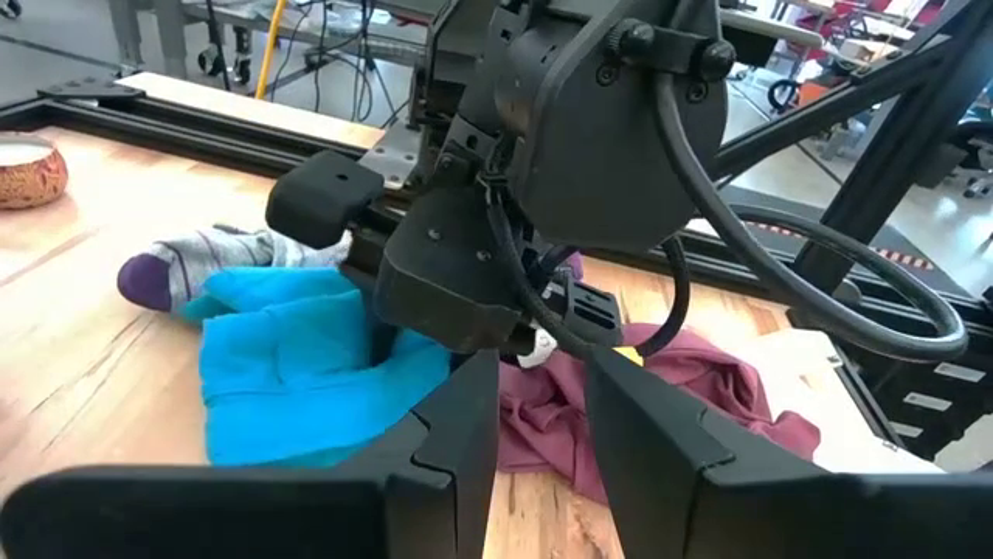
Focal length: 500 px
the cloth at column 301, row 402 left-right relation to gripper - left
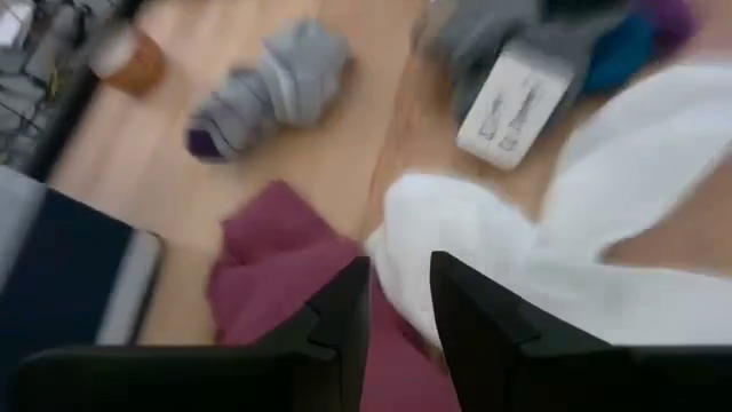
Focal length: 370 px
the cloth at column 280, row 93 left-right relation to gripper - left
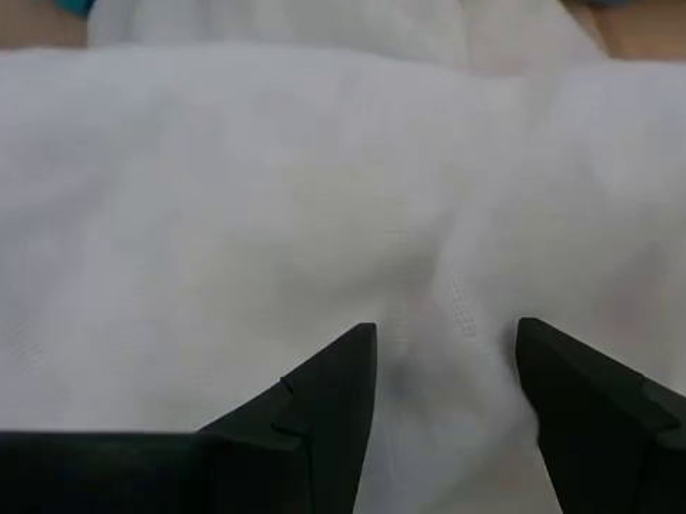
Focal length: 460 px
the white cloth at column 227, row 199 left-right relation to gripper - left
